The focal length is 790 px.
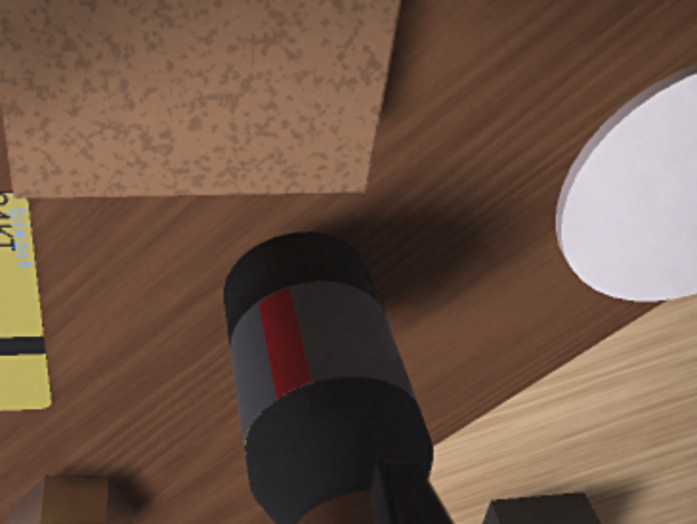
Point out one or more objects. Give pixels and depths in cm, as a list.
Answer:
- bottle (321, 410): 18.2 cm
- nut (69, 517): 26.7 cm

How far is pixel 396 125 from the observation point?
0.215 metres

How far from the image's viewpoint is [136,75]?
159 mm

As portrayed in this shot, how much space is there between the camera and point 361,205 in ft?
0.753

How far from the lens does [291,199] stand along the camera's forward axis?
8.77 inches

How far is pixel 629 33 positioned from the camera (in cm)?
21.3

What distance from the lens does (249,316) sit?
0.701 feet
